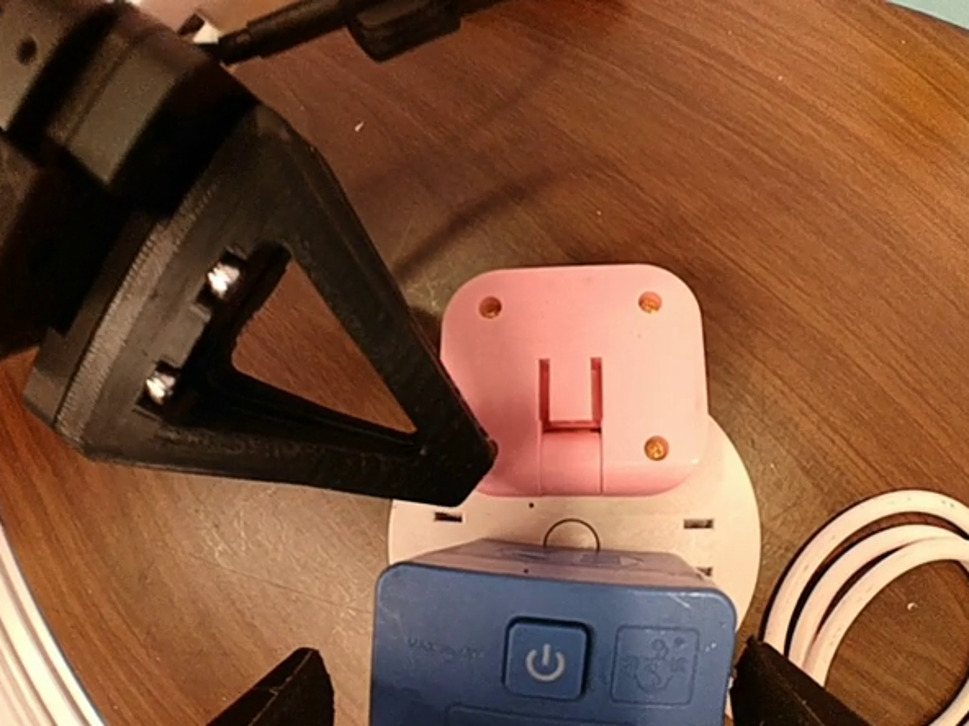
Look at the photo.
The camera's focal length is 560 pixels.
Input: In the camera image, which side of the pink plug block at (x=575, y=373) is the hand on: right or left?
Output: left
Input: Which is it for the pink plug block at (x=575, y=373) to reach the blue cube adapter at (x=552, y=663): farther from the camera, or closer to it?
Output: closer
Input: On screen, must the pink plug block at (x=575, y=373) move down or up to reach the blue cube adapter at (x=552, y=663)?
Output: down
